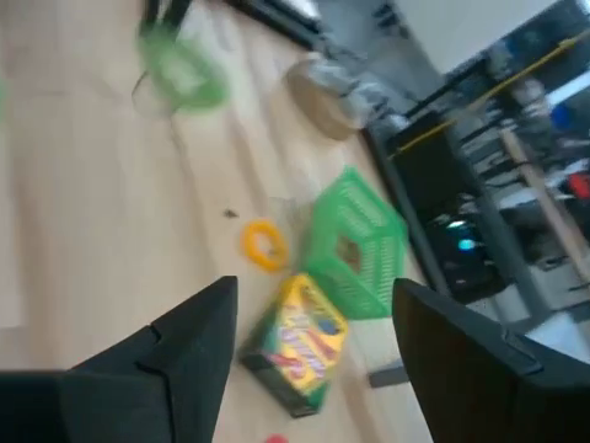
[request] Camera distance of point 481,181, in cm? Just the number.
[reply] 258.8
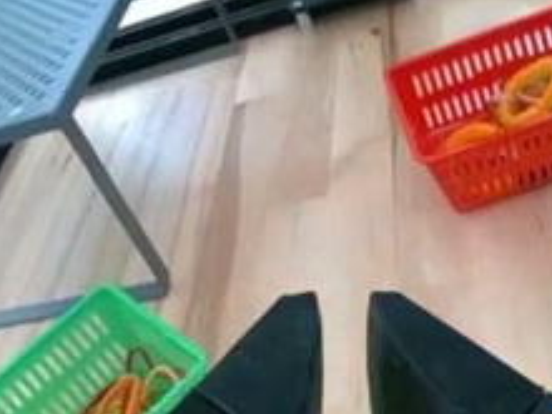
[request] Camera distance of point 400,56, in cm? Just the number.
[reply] 66.2
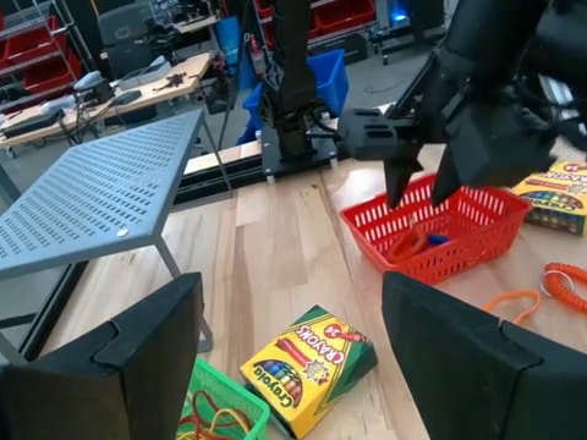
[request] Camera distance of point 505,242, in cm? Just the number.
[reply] 40.4
